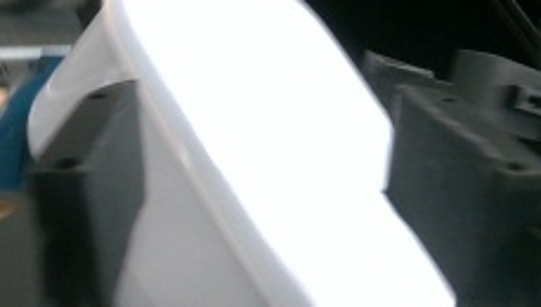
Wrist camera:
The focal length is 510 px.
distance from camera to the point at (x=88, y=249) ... 7.6cm
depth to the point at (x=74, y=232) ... 7.4cm
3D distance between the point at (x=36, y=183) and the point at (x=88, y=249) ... 1.2cm
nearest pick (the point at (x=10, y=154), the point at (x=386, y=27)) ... The point at (x=10, y=154)
